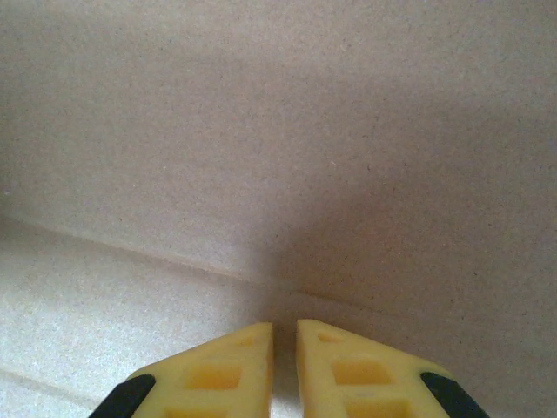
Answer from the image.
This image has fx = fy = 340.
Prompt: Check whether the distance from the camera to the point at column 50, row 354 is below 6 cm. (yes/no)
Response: No

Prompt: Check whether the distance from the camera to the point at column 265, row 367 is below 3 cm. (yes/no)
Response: No

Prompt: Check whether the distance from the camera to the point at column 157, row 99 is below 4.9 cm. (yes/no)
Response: No

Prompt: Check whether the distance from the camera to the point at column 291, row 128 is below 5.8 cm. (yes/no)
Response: No

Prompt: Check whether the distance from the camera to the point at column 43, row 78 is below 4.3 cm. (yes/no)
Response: No

